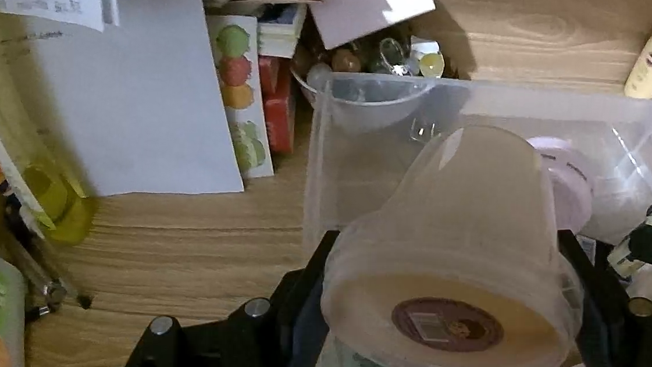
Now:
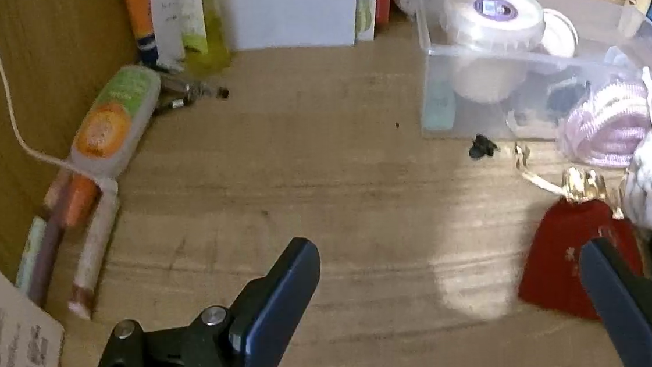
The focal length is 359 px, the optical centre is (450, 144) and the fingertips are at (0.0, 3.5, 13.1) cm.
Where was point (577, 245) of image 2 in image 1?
out of view
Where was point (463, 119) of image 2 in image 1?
out of view
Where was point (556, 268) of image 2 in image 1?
out of view
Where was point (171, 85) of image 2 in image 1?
[33, 279]
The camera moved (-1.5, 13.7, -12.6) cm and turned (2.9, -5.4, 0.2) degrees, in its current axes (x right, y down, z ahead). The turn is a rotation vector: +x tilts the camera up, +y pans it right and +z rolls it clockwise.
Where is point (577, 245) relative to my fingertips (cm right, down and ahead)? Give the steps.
In image 1: out of view, so can't triangulate
Depth by eye ≈ 18.0 cm
Right of the camera ≈ 6.9 cm
Down from the camera ≈ 5.4 cm
Offset = (right, down, depth) − fingertips = (6.9, 5.4, 18.0) − (0.0, 3.5, 13.1) = (6.9, 1.9, 4.9) cm
Between the fingers? no
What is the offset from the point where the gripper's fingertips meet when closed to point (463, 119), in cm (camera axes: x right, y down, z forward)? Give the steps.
In image 1: out of view, so can't triangulate
Depth by eye ≈ 24.5 cm
Right of the camera = (x − centre x) × depth / focal length = (463 − 450) × 24.5 / 359 = 0.9 cm
Down from the camera = (y − centre y) × depth / focal length = (119 − 144) × 24.5 / 359 = -1.7 cm
Offset = (right, down, depth) − fingertips = (0.9, -1.7, 24.5) − (0.0, 3.5, 13.1) = (0.9, -5.2, 11.4) cm
Between the fingers? no
